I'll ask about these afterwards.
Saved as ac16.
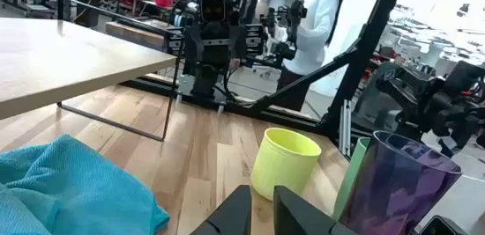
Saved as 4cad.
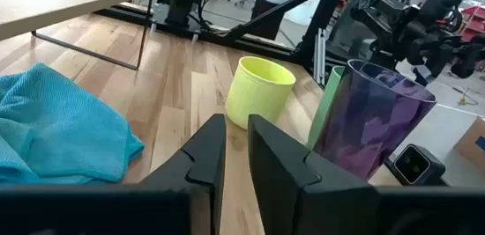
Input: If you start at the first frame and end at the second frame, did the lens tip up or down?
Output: Down
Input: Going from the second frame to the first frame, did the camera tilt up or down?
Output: Up
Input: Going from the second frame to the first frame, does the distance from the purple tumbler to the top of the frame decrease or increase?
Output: Increase
